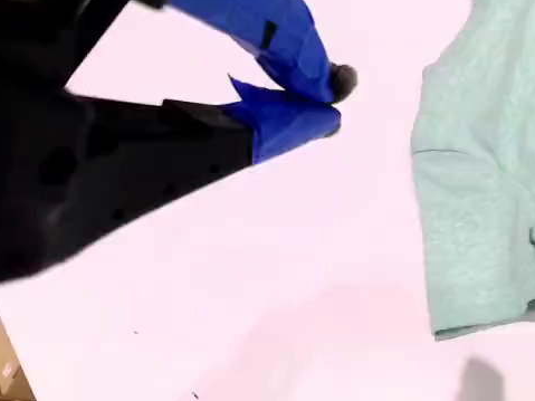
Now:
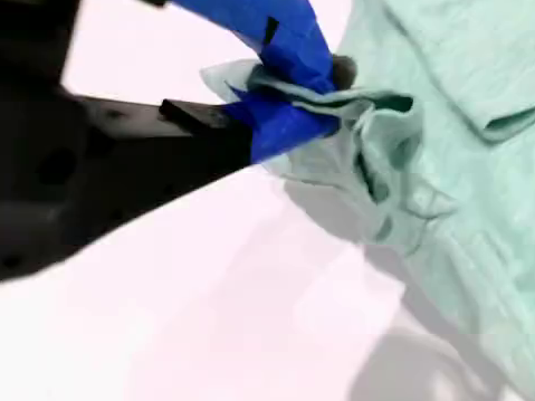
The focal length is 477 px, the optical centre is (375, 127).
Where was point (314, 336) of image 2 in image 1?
[357, 257]
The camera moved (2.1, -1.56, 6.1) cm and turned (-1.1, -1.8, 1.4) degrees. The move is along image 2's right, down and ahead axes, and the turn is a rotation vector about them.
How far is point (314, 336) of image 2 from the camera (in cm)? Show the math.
Match in image 1: (357, 257)
Lens distortion: too large to triangulate
Estimated depth ≈ 16.6 cm
